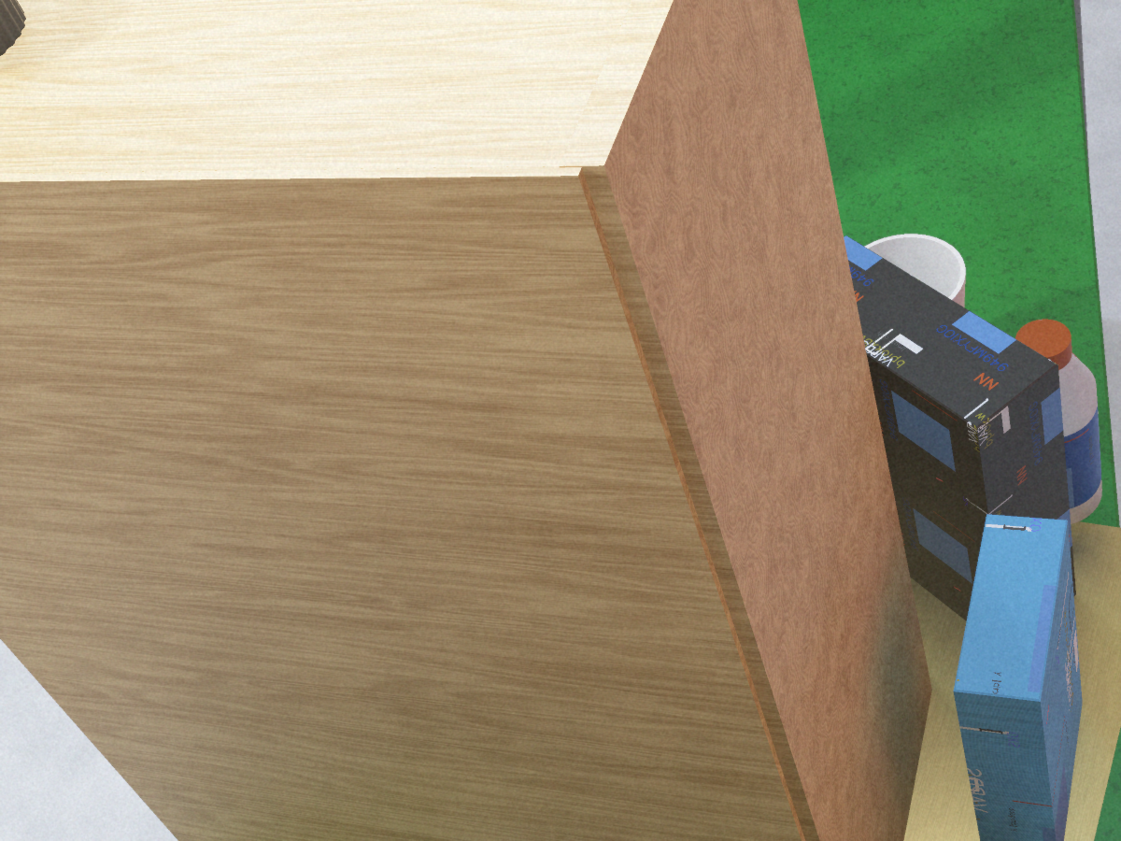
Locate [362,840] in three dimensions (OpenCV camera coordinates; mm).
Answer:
(-103, 219, 865)

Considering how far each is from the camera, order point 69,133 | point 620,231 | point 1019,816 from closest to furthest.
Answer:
point 620,231 → point 69,133 → point 1019,816

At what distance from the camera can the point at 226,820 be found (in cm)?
90.2

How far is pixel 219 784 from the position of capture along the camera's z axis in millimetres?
865

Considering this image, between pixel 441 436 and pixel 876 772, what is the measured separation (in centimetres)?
36.5

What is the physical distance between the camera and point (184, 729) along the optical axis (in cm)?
82.4

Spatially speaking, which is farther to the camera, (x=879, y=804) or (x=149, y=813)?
(x=149, y=813)

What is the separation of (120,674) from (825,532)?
344 mm

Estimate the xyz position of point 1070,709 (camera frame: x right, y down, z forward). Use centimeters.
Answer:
(26.5, 15.0, 86.5)

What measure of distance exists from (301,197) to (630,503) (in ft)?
0.506

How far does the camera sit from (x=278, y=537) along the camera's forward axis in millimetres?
652

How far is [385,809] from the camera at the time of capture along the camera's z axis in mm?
826

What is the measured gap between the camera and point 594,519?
577 millimetres

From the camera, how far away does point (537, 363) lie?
1.709 ft

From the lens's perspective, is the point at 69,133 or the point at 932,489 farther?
the point at 932,489

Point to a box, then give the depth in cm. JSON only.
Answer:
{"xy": [1020, 680], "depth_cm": 75.5}

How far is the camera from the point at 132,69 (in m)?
0.556

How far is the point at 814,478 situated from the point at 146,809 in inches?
53.53
